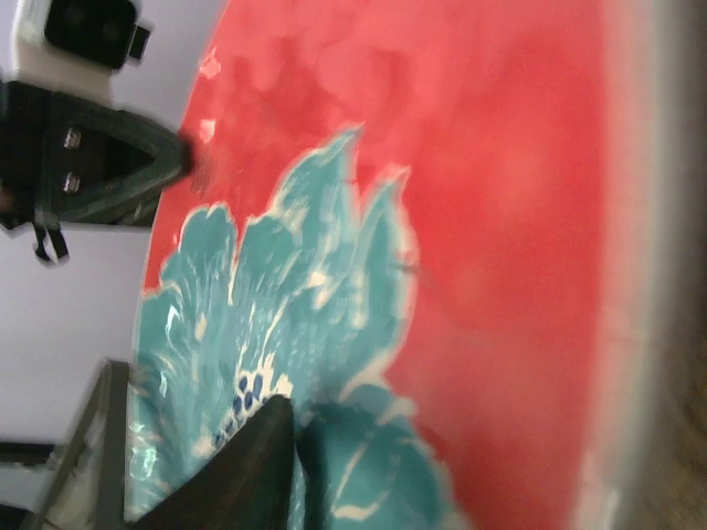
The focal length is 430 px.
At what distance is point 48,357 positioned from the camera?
2.108ft

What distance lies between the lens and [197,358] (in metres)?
0.161

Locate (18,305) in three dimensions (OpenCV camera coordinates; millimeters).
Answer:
(-454, 55, 581)

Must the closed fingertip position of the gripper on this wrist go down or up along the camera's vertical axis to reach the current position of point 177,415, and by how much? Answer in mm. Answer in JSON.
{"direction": "down", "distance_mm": 23}

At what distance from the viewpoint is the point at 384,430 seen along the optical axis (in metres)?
0.079

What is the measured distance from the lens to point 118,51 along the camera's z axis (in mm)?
232

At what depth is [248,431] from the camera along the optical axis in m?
0.073

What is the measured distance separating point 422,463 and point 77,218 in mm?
203

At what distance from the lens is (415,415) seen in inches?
2.99

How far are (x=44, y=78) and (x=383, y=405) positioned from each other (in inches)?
9.46

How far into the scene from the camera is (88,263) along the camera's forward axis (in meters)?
0.578

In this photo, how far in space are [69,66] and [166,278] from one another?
0.129 m

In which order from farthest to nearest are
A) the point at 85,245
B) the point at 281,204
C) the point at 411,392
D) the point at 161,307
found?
the point at 85,245
the point at 161,307
the point at 281,204
the point at 411,392

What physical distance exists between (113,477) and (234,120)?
0.470ft

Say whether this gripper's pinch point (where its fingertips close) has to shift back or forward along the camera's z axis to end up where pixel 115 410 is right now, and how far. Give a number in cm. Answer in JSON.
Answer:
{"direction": "forward", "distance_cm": 7.9}

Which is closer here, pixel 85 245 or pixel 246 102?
pixel 246 102

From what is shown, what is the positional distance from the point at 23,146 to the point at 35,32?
55 mm

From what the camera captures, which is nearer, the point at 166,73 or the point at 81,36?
the point at 81,36

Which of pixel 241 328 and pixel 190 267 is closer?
pixel 241 328

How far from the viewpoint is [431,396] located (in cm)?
7.5

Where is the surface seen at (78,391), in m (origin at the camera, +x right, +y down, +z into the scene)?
(-0.446, 0.207, 0.699)

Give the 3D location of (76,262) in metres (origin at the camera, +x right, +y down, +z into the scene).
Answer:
(-0.367, -0.004, 0.571)

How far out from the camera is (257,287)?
13.2 centimetres

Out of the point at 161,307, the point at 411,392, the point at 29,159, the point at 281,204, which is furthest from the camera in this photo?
the point at 29,159

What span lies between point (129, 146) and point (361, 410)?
0.652 ft

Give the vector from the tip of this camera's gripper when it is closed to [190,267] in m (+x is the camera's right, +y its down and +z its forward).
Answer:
(-0.068, -0.033, 0.083)

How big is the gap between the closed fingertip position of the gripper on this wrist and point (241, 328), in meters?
0.056
